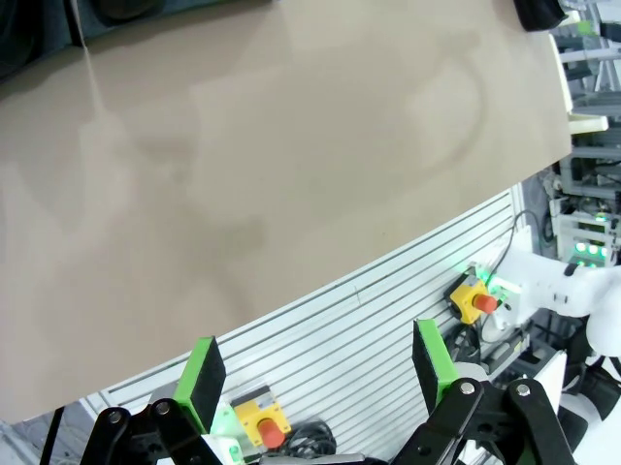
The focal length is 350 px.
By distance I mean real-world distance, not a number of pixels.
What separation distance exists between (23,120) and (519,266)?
0.917 m

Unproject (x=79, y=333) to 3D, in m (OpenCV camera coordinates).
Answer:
(-0.260, 0.106, 0.323)

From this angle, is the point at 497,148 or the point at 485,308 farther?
the point at 485,308

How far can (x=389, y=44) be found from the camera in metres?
0.418

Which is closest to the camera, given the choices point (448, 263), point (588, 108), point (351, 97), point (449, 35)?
point (351, 97)

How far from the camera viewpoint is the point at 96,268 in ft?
1.063

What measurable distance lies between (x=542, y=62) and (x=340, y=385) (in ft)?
2.648

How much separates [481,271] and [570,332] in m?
2.587

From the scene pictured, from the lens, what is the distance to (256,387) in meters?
0.586

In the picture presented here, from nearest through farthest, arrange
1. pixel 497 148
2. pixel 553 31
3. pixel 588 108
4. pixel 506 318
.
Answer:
pixel 497 148, pixel 506 318, pixel 588 108, pixel 553 31

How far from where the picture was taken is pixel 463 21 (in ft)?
1.528

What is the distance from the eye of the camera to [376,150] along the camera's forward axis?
43.8 centimetres

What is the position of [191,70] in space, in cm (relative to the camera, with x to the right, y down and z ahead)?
(-12.7, -17.8, 32.8)

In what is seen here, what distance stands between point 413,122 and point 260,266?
0.927 ft

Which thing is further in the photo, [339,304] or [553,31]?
[553,31]

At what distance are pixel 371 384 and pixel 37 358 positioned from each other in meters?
0.614

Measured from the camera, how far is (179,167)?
13.57 inches

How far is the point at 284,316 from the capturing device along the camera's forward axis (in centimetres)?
58.3

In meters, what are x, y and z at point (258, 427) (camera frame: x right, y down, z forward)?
(-0.089, 0.312, 0.519)

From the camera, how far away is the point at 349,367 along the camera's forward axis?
0.661 m

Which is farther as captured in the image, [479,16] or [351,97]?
[479,16]

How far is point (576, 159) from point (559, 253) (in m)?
0.800

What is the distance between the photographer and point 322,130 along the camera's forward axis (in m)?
0.403
